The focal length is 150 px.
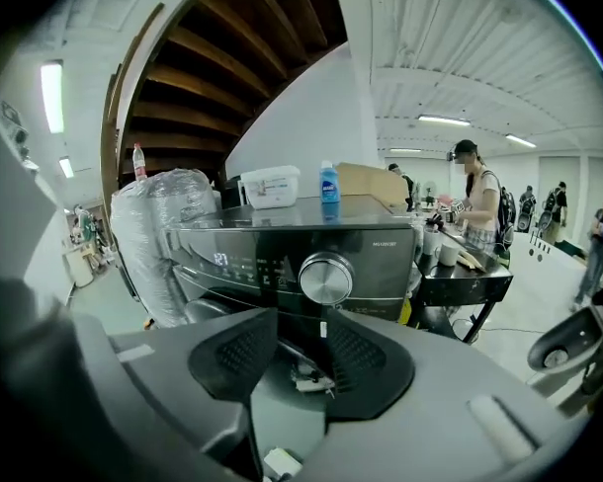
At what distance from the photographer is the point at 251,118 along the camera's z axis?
4.518 feet

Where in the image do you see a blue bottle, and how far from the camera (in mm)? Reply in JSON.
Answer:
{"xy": [328, 183], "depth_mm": 380}

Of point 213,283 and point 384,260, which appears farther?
point 213,283

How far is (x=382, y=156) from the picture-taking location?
484.6cm

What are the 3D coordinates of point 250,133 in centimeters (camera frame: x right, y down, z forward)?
(-61.7, -128.4, 150.2)

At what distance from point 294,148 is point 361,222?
5.334ft

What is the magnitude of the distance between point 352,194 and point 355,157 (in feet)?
2.719

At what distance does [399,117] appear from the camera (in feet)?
8.316

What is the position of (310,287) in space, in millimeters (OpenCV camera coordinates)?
(11, 56, 173)

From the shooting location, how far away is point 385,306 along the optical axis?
0.170m

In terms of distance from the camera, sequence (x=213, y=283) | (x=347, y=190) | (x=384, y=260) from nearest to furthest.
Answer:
(x=384, y=260), (x=213, y=283), (x=347, y=190)

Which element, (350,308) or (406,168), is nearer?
(350,308)

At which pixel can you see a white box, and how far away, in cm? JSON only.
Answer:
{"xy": [270, 187], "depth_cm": 38.7}

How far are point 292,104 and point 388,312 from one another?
1.914 meters

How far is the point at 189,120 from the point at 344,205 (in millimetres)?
1558

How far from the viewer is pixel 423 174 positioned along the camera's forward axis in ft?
14.988

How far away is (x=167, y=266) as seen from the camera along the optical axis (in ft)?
1.927

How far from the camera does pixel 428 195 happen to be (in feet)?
15.851

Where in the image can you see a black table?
[467,289]

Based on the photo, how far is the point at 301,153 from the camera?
57.33 inches

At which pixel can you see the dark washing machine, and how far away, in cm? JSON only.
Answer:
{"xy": [284, 252], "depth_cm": 19.0}
